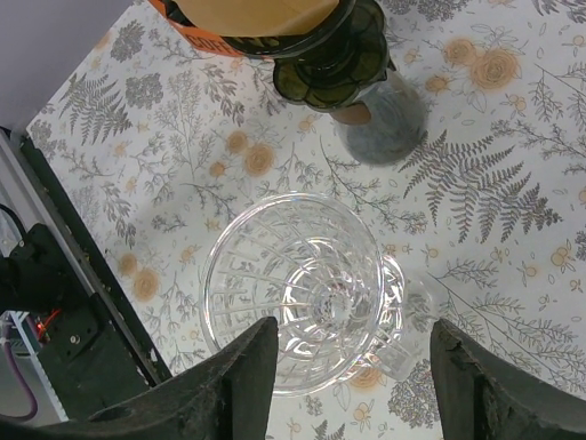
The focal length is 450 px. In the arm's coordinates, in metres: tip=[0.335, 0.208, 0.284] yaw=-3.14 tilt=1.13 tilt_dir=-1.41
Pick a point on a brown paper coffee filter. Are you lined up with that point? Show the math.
Brown paper coffee filter: at (225, 17)
Going straight down, the gripper lands at: (450, 356)
Gap right in the picture ≈ -0.082 m
Gap up in the picture ≈ 0.173 m
Picture right, in the arm's axes = (cos(yaw), sin(yaw)) = (cos(-3.14), sin(-3.14)) = (-1.000, -0.002)
Picture up, in the arm's axes = (-sin(yaw), cos(yaw)) = (0.002, -1.000)
Move = gap right * picture right + gap up * picture up = -0.082 * (-1.000, -0.002) + 0.173 * (0.002, -1.000) = (0.082, -0.173) m
Goal = tip + move = (0.335, 0.208) + (0.082, -0.173) = (0.417, 0.035) m
Length of the move = sqrt(0.082^2 + (-0.173)^2) = 0.191 m
Lined up (within 0.02 m)? 0.191 >= 0.02, so no
